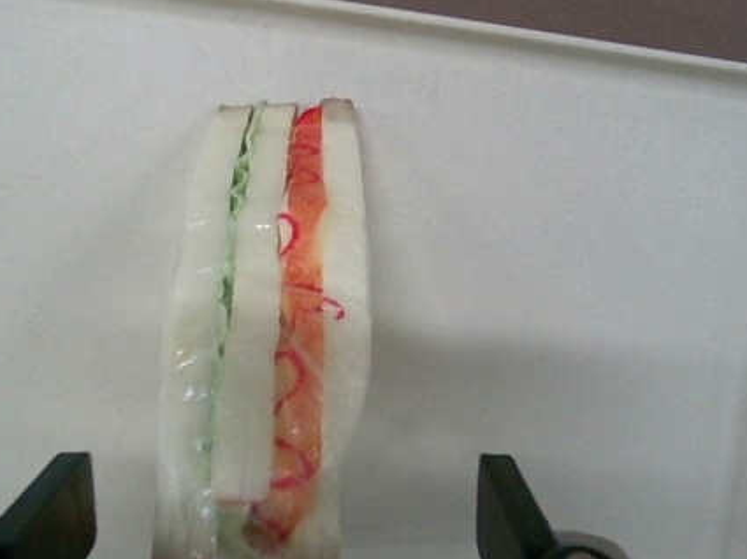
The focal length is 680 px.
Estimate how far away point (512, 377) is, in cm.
24.4
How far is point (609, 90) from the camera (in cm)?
24.0
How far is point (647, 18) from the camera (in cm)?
24.0
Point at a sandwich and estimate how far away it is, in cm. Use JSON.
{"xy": [262, 343], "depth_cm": 15.7}
